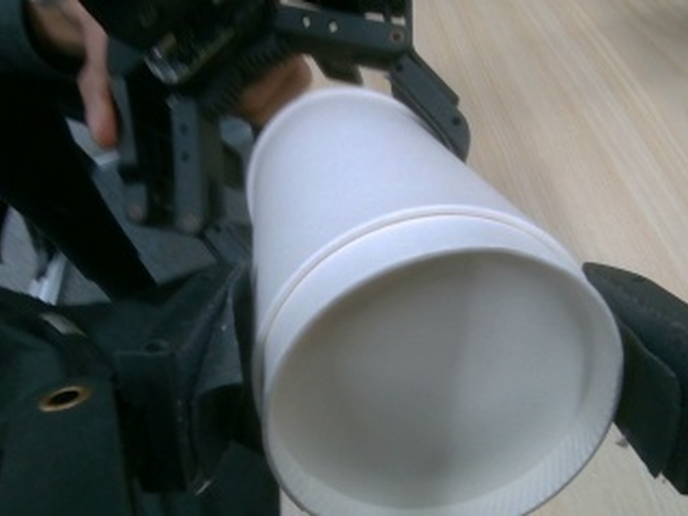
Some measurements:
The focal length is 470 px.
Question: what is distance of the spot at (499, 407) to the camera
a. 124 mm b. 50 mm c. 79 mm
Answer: c. 79 mm

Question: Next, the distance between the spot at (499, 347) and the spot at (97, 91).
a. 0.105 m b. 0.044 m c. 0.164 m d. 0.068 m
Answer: c. 0.164 m

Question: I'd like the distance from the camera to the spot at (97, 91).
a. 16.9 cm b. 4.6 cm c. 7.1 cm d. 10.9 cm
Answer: a. 16.9 cm

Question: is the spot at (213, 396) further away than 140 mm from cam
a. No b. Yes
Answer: a. No

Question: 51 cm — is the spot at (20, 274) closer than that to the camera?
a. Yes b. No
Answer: b. No

